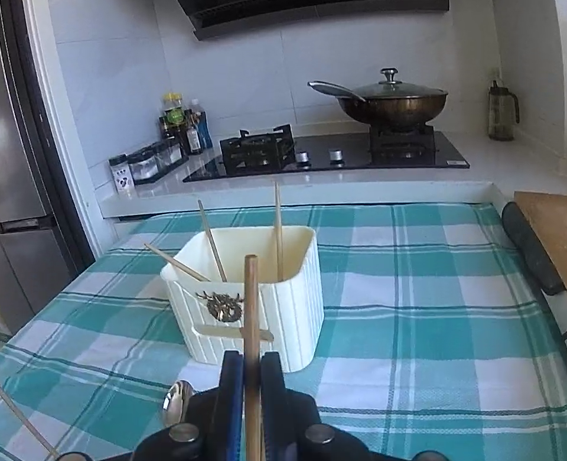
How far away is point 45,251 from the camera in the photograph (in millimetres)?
1051

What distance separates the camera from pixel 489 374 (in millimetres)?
334

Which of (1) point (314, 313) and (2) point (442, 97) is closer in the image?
(1) point (314, 313)

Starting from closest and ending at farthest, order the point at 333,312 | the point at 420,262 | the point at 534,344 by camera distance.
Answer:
the point at 534,344, the point at 333,312, the point at 420,262

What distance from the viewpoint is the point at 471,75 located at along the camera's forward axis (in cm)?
107.6

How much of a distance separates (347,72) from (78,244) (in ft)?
3.497

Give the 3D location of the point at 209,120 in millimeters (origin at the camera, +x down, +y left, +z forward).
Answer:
(-446, 288, 1391)

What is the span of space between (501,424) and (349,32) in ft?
4.031

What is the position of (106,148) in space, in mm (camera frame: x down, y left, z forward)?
(-262, 536, 1002)

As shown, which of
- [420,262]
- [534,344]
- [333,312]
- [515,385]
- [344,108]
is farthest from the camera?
[344,108]

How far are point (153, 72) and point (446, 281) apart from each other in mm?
1239

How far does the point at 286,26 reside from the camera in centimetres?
117.0

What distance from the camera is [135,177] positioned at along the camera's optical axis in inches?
40.95

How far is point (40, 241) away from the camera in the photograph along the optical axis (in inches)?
40.77

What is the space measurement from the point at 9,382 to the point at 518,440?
26.12 inches

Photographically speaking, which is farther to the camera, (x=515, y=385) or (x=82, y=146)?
(x=82, y=146)

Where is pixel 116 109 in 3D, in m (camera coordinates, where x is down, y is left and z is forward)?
(-0.404, 0.528, 1.044)

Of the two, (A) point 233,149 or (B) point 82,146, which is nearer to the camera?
(B) point 82,146

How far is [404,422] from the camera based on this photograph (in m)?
0.307

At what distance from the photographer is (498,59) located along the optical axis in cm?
101.9

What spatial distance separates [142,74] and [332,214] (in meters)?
0.908

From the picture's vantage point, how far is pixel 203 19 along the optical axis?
1.114 metres

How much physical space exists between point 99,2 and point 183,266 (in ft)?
3.477
